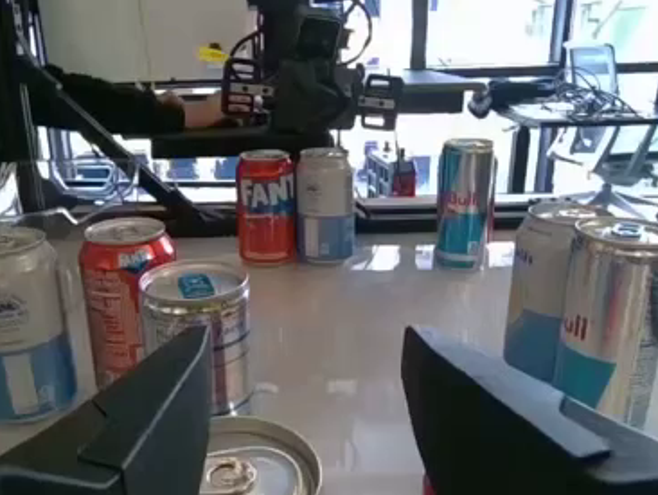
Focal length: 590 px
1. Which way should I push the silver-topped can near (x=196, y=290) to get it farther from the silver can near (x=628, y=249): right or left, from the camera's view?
left
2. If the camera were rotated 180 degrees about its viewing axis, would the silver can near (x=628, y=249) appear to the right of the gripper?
no
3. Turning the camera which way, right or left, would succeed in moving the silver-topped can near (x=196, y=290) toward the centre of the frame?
left
